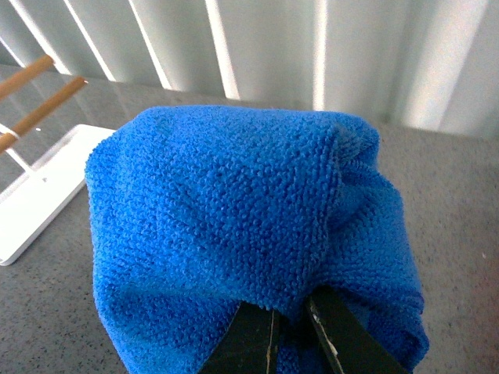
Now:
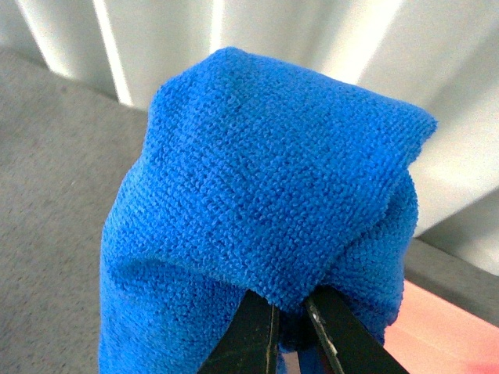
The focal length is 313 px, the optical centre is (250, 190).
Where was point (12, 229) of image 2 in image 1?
hidden
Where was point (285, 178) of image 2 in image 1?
moved
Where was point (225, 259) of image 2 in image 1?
moved
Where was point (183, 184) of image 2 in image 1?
moved
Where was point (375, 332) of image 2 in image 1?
on the gripper
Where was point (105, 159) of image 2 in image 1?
hidden
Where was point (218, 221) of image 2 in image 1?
moved
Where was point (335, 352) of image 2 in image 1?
on the gripper
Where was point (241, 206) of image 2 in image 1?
moved
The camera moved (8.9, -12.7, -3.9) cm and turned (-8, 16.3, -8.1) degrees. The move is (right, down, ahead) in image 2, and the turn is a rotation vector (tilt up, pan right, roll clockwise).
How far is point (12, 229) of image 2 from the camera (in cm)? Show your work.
Same point in image 1: hidden, so can't triangulate
Depth ≈ 40.9 cm
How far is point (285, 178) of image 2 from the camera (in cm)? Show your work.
Same point in image 1: it moved, so can't triangulate
Depth ≈ 7.8 cm
